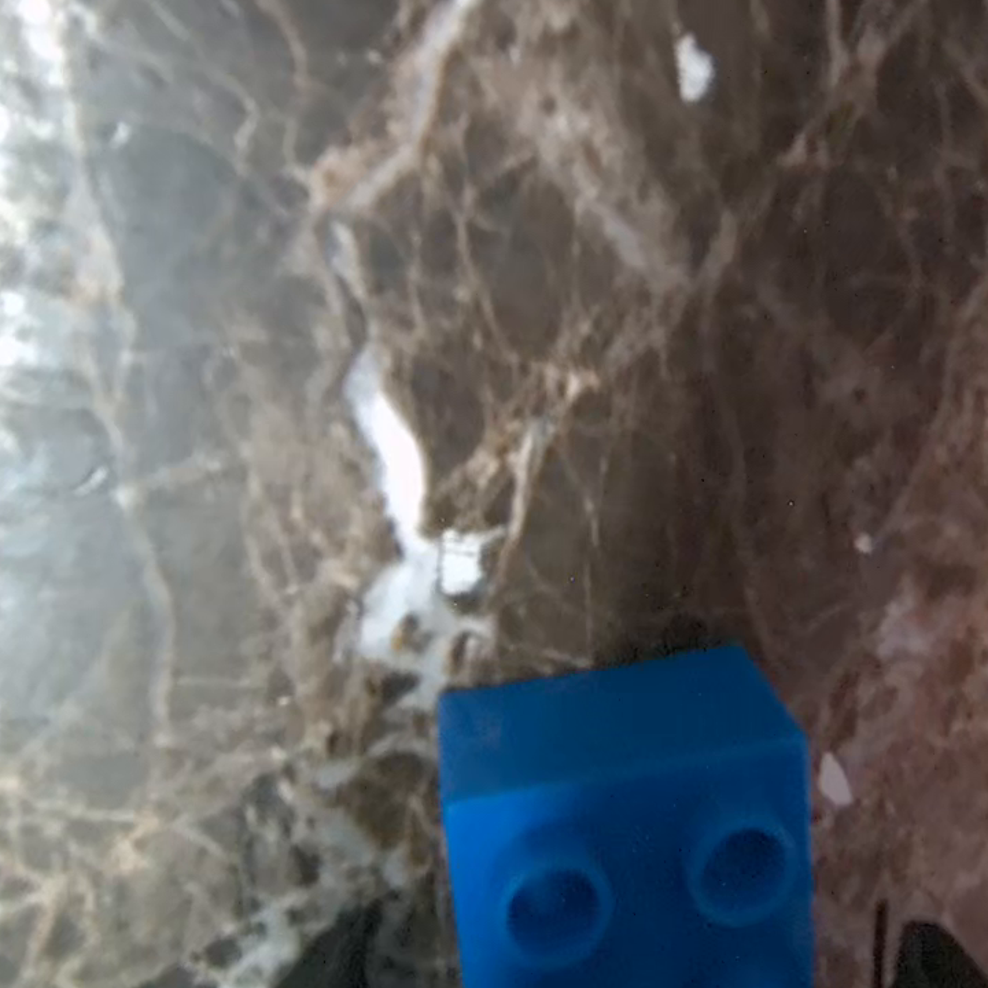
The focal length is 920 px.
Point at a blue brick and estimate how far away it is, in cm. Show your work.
Location: (619, 781)
Edges: (461, 956), (811, 942)
Size in pixels = √((811 − 461)² + (956 − 942)²) = 350 px
Physical size ≈ 3.1 cm
Distance from the camera = focal length × physical size / size in pixels = 920 × 3.1 / 350 = 8.1 cm
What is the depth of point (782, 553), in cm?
9.8
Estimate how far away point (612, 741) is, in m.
0.08
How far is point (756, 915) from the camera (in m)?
0.08
